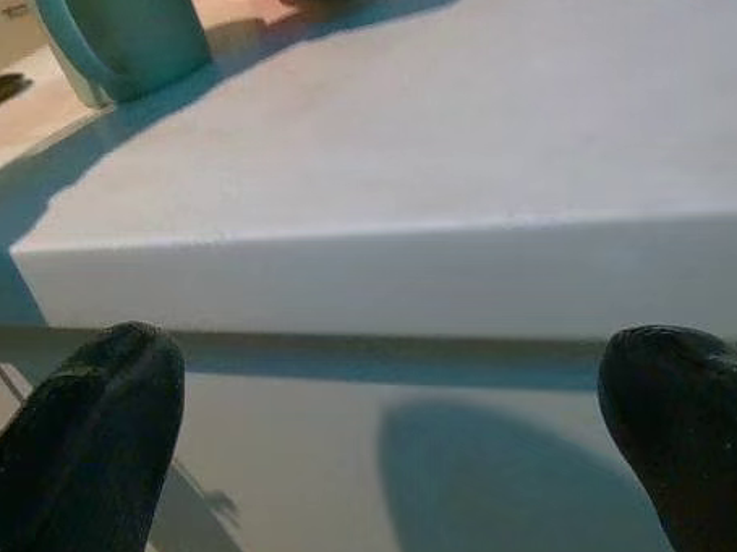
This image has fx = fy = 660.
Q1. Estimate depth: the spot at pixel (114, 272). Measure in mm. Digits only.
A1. 216

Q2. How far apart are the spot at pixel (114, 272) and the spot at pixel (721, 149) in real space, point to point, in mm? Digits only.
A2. 180

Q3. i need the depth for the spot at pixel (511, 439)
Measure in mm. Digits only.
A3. 201

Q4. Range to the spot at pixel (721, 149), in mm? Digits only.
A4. 153

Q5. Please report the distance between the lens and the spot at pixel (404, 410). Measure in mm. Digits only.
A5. 210

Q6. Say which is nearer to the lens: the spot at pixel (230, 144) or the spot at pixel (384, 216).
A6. spot at pixel (384, 216)

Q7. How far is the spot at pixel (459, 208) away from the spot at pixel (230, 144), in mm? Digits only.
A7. 118

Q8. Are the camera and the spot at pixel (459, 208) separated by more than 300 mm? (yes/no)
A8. no

